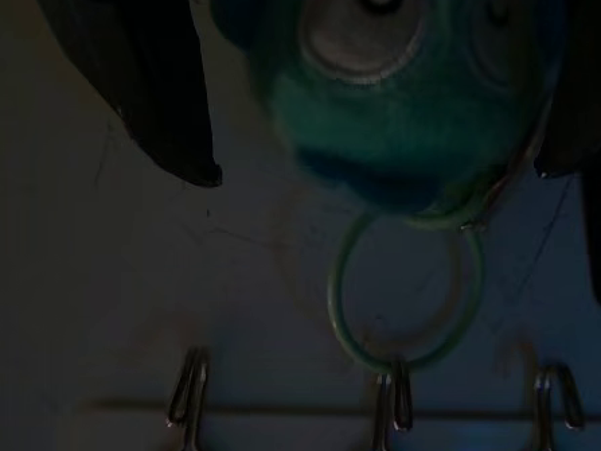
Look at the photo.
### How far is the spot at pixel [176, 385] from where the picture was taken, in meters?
Approx. 0.119 m.

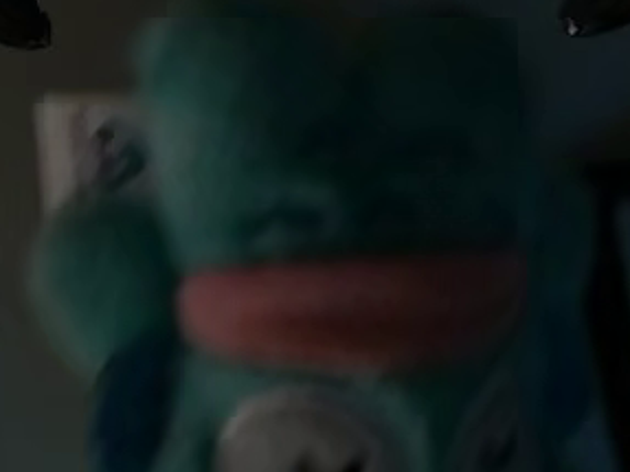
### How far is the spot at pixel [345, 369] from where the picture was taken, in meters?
Approx. 0.110 m.

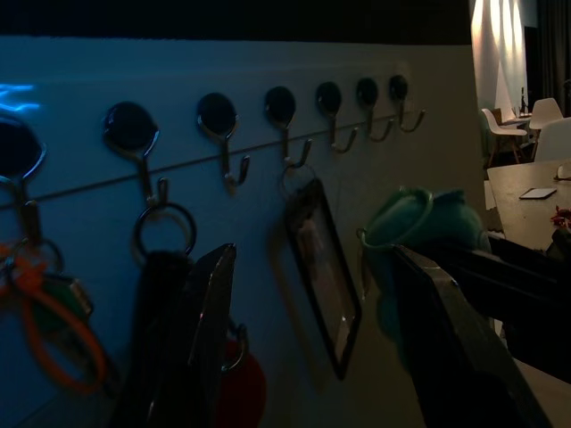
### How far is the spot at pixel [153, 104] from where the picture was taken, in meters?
Approx. 0.147 m.

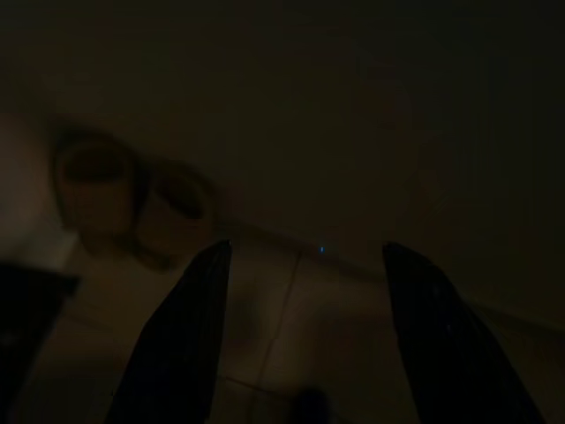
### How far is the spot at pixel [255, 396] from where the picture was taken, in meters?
Approx. 0.605 m.

